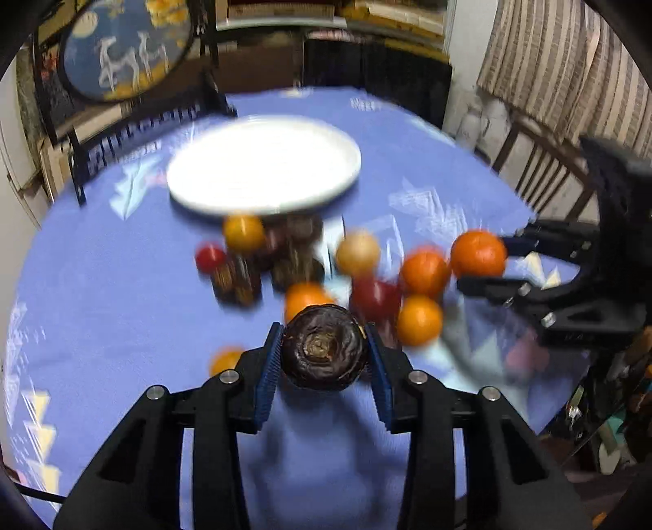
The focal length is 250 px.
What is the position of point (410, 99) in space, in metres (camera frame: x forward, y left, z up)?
(1.318, -0.583, 1.119)

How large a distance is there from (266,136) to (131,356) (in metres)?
0.367

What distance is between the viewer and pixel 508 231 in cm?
28.6

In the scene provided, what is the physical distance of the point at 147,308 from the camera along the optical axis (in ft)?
0.606

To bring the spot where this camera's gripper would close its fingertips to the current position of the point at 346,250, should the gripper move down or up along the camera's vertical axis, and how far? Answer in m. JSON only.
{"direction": "up", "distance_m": 0.050}

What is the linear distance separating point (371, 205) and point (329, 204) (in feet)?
0.167

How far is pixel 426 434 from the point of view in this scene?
5.1 cm

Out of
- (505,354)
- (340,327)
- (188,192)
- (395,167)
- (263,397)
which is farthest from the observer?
(395,167)

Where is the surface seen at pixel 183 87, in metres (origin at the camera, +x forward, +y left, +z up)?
(0.378, 0.305, 0.395)

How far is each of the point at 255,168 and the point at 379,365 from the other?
0.305 m

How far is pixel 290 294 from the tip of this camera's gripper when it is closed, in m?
0.055

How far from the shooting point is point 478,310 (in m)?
0.206

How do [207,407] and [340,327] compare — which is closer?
[207,407]

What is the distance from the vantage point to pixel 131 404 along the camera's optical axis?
130mm

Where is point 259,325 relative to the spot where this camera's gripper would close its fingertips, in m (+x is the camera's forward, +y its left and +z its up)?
(0.058, 0.049, -0.010)

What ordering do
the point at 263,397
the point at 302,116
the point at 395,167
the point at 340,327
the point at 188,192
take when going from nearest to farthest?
the point at 263,397 → the point at 340,327 → the point at 188,192 → the point at 395,167 → the point at 302,116

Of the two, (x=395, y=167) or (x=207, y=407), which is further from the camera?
(x=395, y=167)

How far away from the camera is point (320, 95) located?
0.586 metres

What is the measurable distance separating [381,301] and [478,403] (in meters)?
0.114

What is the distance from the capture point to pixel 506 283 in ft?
0.415

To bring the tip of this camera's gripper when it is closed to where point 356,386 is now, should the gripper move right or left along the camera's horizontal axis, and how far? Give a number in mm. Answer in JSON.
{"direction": "right", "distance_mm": 24}

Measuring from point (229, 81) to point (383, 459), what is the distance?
1.370 m

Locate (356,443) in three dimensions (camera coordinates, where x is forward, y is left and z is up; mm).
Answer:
(136, -23, -117)

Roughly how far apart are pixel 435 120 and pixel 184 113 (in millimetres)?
1587

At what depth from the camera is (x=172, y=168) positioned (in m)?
0.264

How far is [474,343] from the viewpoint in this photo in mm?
185

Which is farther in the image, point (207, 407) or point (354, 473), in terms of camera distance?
point (354, 473)
